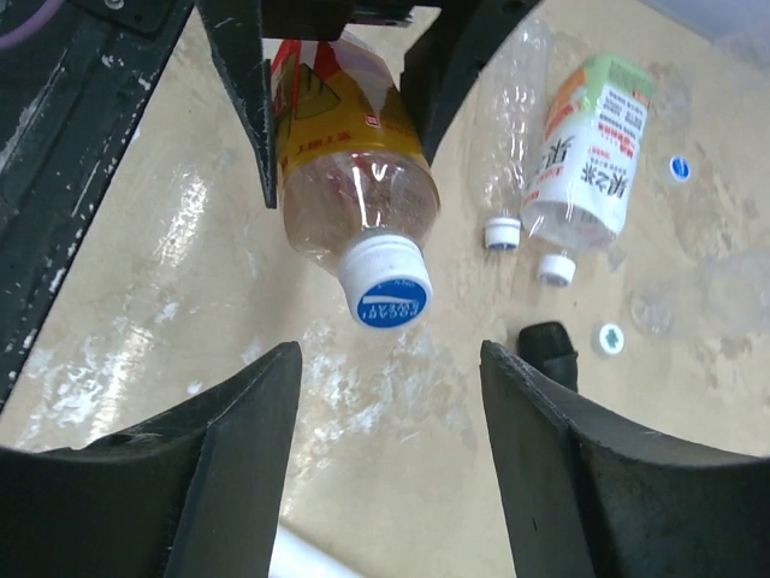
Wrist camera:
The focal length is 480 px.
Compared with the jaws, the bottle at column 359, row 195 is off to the left.
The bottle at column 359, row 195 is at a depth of 17.1 centimetres.
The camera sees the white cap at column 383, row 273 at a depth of 15.3 centimetres.
